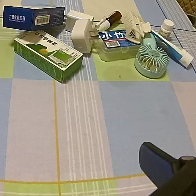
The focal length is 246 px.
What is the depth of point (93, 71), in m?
0.439
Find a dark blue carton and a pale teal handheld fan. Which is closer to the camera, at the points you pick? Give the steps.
Dark blue carton: pixel (33, 17), depth: about 38.9 cm
Pale teal handheld fan: pixel (152, 60), depth: about 42.9 cm
Depths: 38.9 < 42.9
Closer: dark blue carton
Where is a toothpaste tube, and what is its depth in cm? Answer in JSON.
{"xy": [173, 48], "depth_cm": 47.1}
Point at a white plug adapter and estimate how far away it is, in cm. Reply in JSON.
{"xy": [82, 33], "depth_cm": 42.8}
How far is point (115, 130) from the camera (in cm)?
36.5
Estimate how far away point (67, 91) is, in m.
0.402
